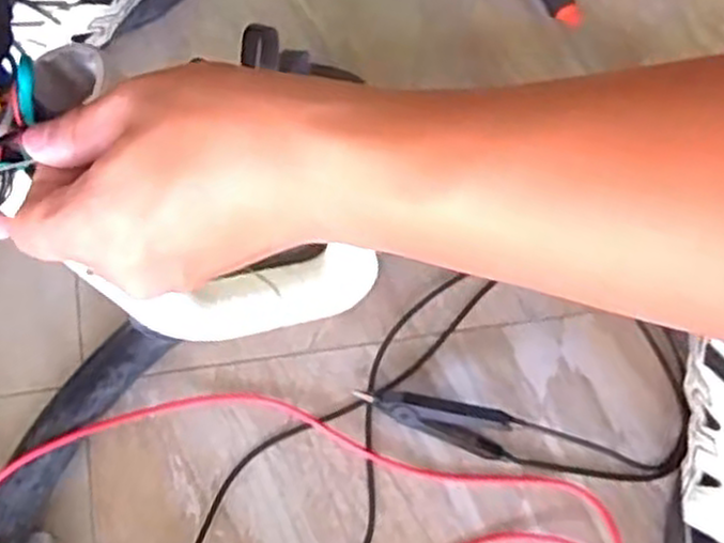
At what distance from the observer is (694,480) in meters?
0.473

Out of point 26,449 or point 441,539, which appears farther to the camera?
point 441,539

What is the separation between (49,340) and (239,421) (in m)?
0.129

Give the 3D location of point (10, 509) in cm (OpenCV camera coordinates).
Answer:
(-18.8, 12.8, 42.6)

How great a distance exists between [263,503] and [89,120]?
10.96 inches

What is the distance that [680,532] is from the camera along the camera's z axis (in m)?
0.500

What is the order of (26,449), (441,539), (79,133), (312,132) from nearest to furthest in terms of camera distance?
(312,132) < (79,133) < (26,449) < (441,539)

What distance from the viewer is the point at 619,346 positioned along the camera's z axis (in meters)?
0.544

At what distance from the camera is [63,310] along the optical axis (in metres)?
0.502

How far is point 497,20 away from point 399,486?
0.334m

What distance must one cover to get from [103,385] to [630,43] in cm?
43.1

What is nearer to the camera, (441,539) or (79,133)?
(79,133)

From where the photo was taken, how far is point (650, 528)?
0.510 m

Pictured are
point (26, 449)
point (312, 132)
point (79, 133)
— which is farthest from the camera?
point (26, 449)

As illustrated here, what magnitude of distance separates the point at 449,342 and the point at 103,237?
30.6 cm

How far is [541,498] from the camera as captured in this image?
1.652ft

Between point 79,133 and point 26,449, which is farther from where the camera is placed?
point 26,449

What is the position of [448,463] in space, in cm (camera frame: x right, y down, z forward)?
(4.5, 10.8, 50.3)

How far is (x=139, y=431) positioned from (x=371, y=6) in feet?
1.128

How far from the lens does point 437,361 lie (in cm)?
51.8

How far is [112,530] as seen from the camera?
46.1 cm

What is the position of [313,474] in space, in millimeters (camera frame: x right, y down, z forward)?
(-31, 115, 491)

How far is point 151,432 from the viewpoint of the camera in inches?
18.94
